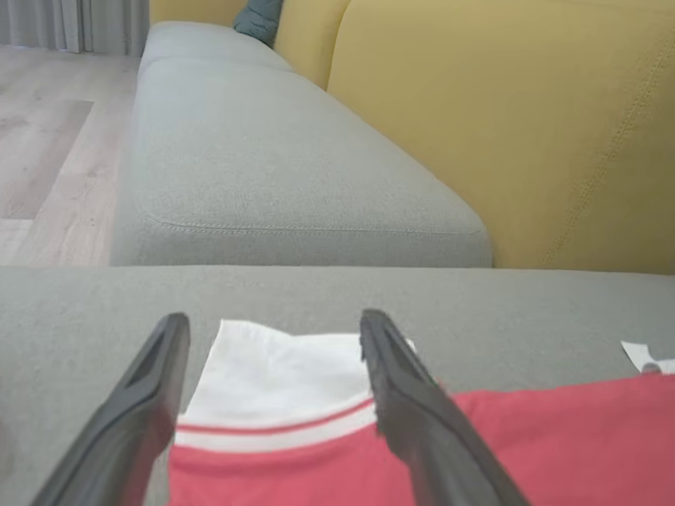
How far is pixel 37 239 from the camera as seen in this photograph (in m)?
0.98

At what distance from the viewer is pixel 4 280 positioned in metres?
0.32

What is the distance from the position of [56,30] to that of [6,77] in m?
1.03

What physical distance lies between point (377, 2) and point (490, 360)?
118.9 cm

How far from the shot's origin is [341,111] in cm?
111.0

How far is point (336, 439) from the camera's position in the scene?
9.30 inches

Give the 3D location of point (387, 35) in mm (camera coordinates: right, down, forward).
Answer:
(123, -551, 1170)

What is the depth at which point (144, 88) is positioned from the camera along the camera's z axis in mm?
1063

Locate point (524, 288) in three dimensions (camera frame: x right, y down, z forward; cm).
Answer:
(18.9, 3.7, 47.2)

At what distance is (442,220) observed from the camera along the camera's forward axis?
2.245 ft

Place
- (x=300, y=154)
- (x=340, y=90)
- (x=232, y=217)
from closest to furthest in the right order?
(x=232, y=217), (x=300, y=154), (x=340, y=90)

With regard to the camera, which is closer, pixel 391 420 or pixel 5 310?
pixel 391 420

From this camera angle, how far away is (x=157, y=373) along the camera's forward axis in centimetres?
7.7

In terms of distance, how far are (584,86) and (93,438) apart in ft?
2.42

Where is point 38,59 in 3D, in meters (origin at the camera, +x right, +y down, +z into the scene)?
(-1.891, -1.246, 2.570)

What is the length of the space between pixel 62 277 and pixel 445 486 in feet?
1.20

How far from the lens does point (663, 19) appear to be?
0.60 metres

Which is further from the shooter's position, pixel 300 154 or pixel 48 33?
pixel 48 33

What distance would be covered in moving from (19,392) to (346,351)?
201 millimetres

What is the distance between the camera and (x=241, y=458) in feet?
0.69

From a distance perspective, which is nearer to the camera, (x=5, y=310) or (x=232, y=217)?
(x=5, y=310)

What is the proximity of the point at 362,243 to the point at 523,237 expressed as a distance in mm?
278

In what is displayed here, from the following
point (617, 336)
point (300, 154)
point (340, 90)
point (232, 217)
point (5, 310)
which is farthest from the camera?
point (340, 90)
